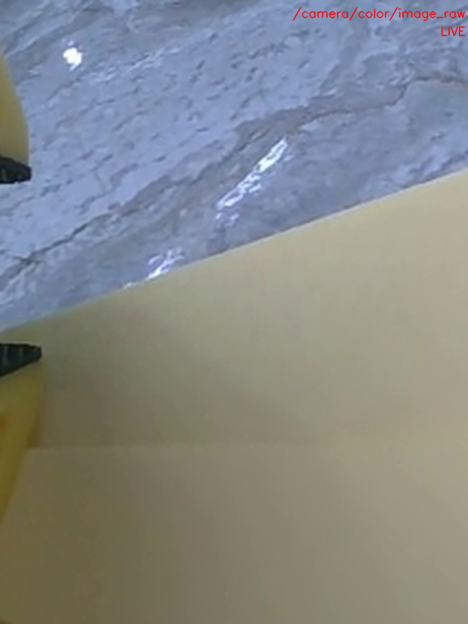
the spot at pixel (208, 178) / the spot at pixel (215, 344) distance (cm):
3.0
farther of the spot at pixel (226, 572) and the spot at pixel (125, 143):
spot at pixel (125, 143)
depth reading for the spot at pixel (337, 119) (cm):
11.5
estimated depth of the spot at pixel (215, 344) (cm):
9.3
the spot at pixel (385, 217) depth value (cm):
9.9
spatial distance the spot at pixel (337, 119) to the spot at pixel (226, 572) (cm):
6.5
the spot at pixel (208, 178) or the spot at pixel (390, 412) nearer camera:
spot at pixel (390, 412)
